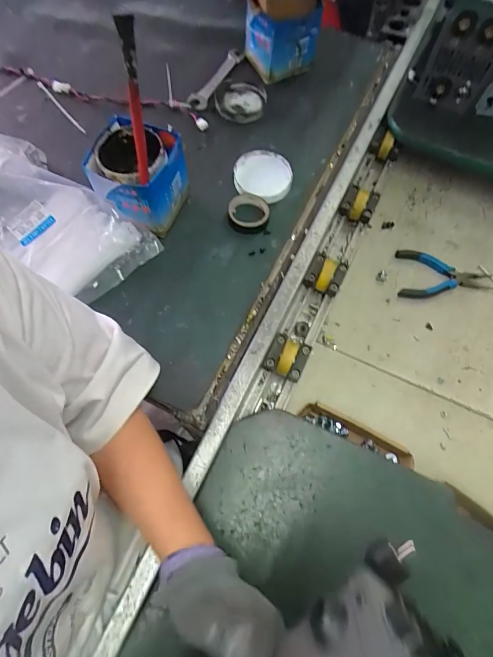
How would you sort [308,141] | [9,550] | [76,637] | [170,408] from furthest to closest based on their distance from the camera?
[308,141], [170,408], [76,637], [9,550]

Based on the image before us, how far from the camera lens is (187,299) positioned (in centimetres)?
50.6

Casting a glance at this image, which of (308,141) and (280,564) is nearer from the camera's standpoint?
(280,564)

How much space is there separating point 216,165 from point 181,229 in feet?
0.434

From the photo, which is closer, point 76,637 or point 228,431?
point 76,637

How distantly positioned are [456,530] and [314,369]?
246 millimetres

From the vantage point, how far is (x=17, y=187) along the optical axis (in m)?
0.505

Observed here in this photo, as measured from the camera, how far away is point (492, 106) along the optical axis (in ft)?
2.082

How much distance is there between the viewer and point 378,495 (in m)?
0.406

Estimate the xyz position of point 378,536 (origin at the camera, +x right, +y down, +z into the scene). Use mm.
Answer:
(136, 214, 391)

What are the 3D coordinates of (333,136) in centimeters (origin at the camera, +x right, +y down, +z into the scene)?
(17.0, -37.4, 74.3)

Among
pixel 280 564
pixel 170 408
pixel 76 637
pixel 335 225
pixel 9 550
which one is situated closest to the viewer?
pixel 9 550

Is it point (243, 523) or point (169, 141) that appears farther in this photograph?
point (169, 141)

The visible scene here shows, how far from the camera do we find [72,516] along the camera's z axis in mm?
267

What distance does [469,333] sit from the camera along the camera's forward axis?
1.900 ft

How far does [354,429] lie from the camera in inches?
20.19

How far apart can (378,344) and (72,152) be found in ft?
1.848

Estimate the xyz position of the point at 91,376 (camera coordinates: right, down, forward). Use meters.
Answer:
(-0.135, 0.042, 0.332)

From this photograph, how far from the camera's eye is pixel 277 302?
1.653 feet

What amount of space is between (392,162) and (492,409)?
0.439m

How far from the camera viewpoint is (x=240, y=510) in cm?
40.9

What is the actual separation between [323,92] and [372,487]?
657mm

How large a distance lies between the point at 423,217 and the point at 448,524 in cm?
49.3
